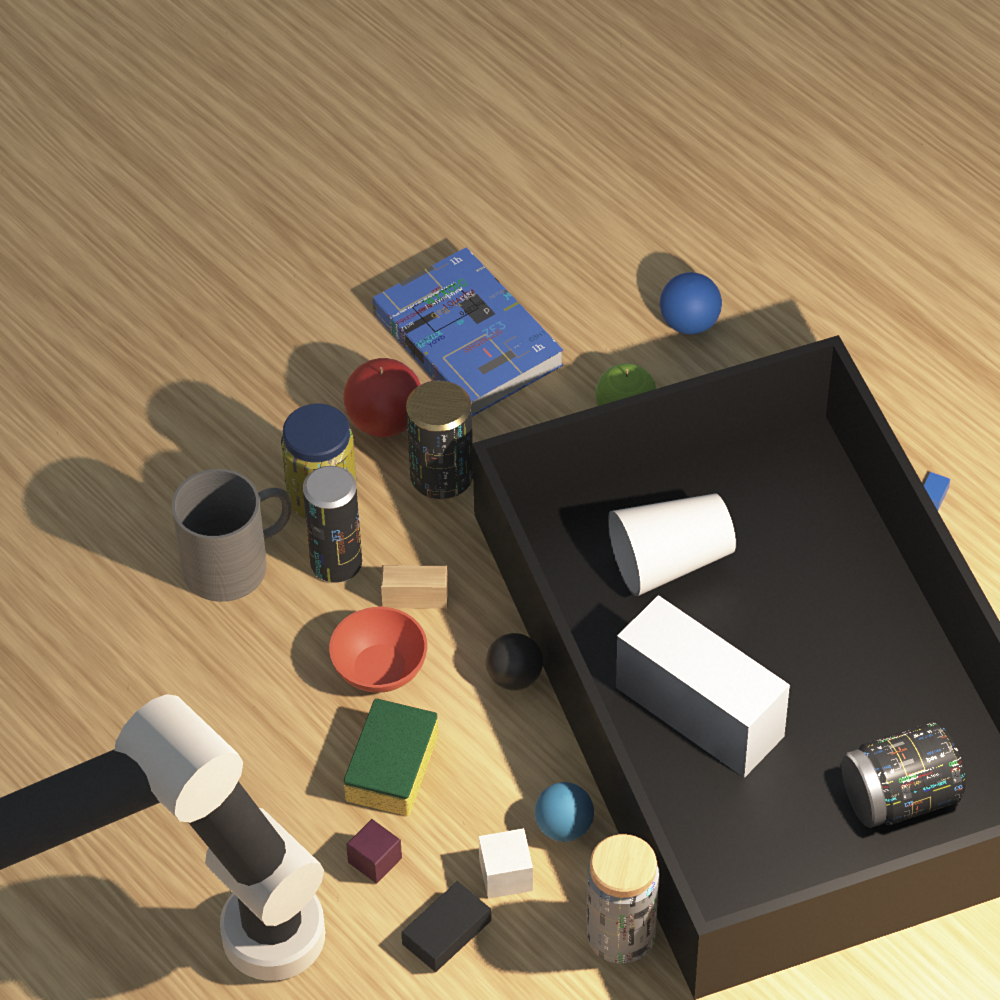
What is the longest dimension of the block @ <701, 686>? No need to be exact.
0.2 metres.

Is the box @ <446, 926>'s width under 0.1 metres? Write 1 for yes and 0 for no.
1

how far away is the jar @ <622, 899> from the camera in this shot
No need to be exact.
3.0 metres.

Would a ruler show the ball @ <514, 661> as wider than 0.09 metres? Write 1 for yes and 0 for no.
0

